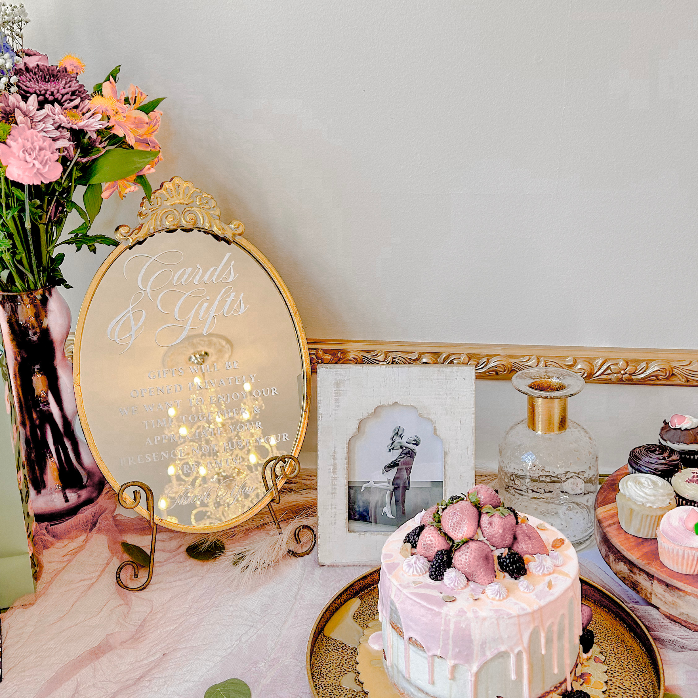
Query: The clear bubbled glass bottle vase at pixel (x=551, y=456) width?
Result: 113 mm
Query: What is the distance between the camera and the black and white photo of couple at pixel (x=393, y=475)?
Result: 1088 mm
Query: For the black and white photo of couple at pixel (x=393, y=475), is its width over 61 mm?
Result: yes
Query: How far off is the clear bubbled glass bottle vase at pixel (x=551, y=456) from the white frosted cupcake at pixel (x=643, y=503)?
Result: 129 mm
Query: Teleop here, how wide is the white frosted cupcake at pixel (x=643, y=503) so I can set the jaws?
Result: 66 mm
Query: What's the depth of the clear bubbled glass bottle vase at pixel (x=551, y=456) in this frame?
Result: 1111 mm
